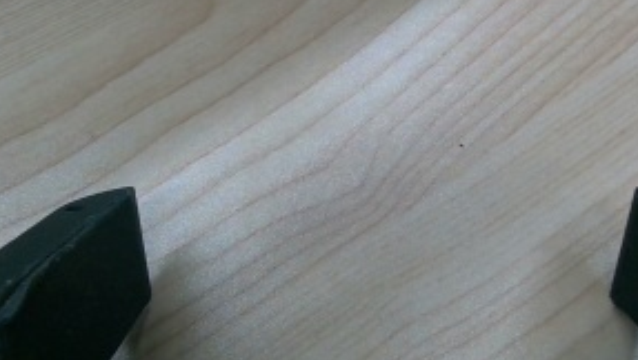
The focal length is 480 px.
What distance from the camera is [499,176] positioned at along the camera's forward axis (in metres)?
0.14

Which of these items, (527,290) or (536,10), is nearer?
(527,290)

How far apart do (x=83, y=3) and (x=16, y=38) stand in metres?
0.02

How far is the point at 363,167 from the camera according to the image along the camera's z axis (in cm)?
14.0

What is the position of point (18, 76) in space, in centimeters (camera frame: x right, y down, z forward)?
(-9.5, -3.3, 15.8)

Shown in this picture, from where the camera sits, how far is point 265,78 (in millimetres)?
156

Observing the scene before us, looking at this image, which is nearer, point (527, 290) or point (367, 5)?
point (527, 290)

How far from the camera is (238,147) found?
0.472ft

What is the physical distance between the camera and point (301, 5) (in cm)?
17.0

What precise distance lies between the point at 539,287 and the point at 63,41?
165 millimetres

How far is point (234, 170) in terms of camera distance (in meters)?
0.14

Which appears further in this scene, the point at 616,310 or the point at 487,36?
the point at 487,36

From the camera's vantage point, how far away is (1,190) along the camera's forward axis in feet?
0.46

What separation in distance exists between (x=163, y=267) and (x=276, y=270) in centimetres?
2.9

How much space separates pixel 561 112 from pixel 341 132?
0.225 ft

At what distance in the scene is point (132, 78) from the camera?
0.16 meters

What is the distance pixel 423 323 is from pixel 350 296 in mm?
20

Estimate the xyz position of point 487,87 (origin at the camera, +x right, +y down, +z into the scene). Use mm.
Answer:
(54, -29, 152)

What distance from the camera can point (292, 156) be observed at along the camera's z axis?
14.2 cm

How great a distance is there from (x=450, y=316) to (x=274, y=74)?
0.09 meters

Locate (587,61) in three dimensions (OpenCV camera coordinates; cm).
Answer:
(8.8, -3.9, 15.6)
